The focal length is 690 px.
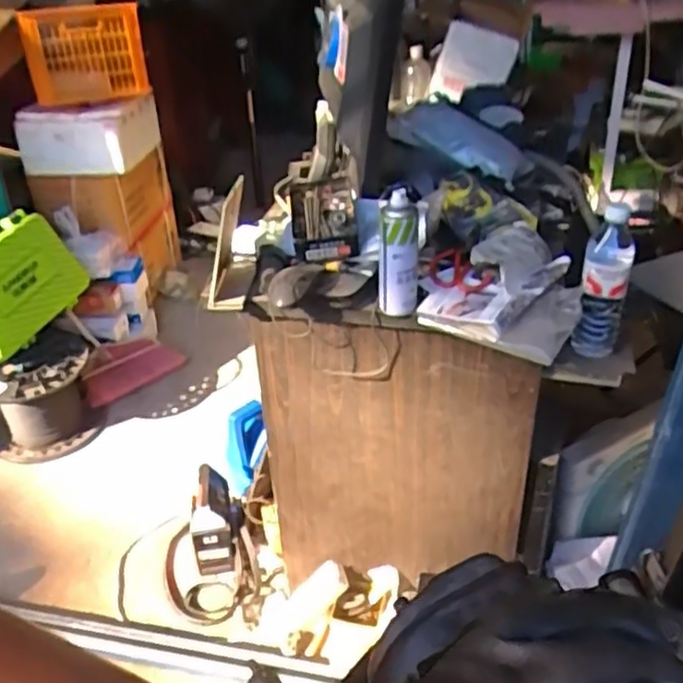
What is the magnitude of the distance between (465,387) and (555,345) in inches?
6.81

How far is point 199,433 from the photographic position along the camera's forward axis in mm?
1980

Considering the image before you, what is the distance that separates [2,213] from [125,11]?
2.170ft

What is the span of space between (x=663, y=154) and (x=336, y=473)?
1468 mm

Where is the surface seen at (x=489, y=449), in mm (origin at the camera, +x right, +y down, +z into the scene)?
(231, 167, 1073)

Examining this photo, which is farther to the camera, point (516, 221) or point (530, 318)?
point (516, 221)

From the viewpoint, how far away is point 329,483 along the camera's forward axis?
4.000 feet

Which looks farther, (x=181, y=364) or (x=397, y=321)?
(x=181, y=364)

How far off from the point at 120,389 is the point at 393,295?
4.302 ft

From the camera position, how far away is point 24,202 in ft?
6.53

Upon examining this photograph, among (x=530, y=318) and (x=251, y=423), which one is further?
(x=251, y=423)

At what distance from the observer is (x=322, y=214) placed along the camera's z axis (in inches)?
40.27

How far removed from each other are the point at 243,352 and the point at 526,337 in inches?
54.12

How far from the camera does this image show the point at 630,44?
1.89 meters

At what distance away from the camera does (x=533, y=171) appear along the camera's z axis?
1285 mm

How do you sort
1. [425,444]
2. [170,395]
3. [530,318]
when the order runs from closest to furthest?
[530,318] → [425,444] → [170,395]

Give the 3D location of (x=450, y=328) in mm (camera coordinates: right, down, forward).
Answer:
(147, -18, 928)

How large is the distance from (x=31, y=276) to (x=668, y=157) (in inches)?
71.62

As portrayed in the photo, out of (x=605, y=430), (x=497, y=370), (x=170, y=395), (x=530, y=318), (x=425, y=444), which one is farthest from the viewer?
(x=170, y=395)

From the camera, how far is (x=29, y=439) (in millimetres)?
1860

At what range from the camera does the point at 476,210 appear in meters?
1.08

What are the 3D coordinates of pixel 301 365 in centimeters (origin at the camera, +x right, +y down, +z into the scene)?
(-6.2, 3.7, 107.2)

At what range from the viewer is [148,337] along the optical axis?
2.16 meters
